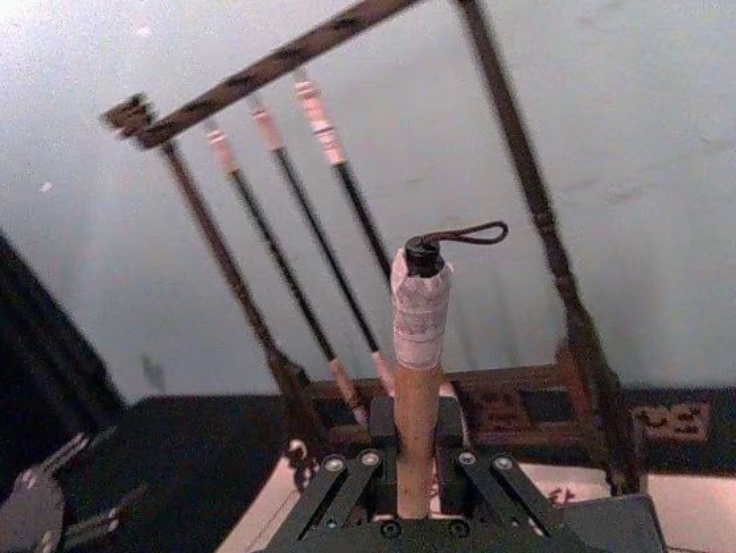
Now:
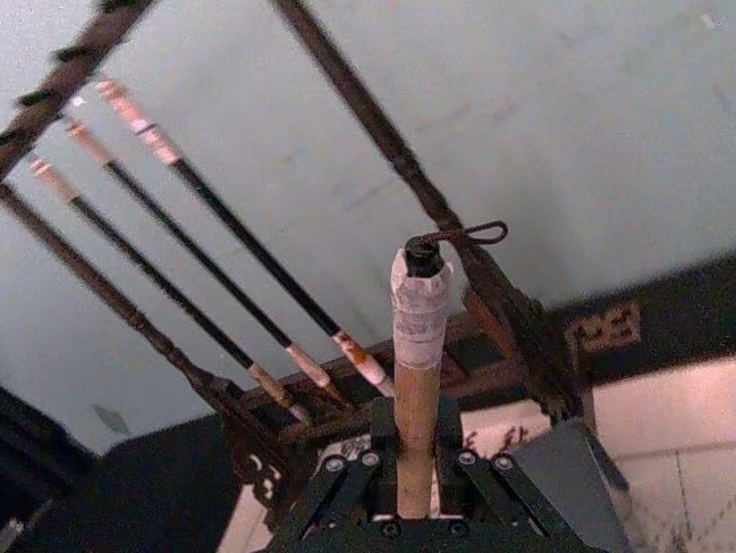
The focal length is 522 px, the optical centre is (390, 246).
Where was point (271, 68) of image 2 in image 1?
[422, 100]
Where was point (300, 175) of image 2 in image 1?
[415, 200]
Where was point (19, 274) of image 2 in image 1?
[123, 219]
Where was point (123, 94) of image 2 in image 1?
[316, 96]
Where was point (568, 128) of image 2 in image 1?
[684, 224]
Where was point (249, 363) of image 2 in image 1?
[331, 357]
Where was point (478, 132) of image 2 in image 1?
[596, 206]
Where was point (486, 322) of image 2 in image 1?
[570, 380]
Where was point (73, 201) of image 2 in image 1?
[232, 173]
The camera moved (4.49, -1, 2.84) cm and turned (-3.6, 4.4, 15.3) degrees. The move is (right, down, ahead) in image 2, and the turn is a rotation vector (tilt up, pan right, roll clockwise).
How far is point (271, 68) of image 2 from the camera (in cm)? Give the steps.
Same point in image 1: (422, 100)
Lens distortion: small
With the camera's turn undone = (422, 100) rotated by (3.6, -4.4, -15.3) degrees = (338, 66)
Parallax in x = 338 - 271 = 67 px
Pixels from centre = 338 - 390 = -52 px
Depth = (focal length · move right - pixels from centre · move ahead) / parallax = (522 · 4.49 - (-52) · 2.84) / 67 = (2343.78 - (-147.68)) / 67 = 2491.46 / 67 = 37.2 cm
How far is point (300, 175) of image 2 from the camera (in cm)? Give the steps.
Same point in image 1: (415, 200)
Lens distortion: small
With the camera's turn undone = (415, 200) rotated by (3.6, -4.4, -15.3) degrees = (358, 167)
Parallax in x = 358 - 300 = 58 px
Pixels from centre = 358 - 390 = -32 px
Depth = (focal length · move right - pixels from centre · move ahead) / parallax = (522 · 4.49 - (-32) · 2.84) / 58 = (2343.78 - (-90.88)) / 58 = 2434.66 / 58 = 42.0 cm
